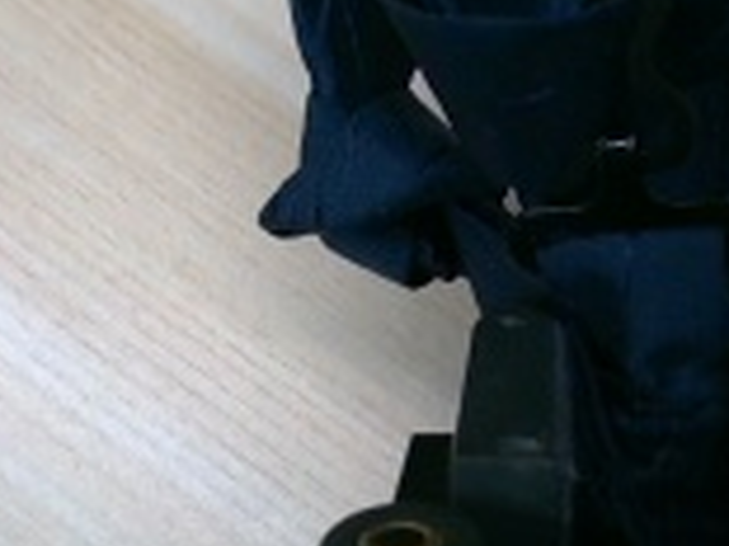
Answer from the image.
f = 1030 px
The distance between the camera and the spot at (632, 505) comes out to 86 mm.
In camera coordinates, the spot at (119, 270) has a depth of 153 mm.
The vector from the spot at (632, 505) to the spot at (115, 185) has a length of 96 mm.
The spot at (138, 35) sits 157 mm from the camera.
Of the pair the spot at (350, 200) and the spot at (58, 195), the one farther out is the spot at (58, 195).
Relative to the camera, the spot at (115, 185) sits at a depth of 155 mm.
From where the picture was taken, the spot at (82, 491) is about 151 mm away.
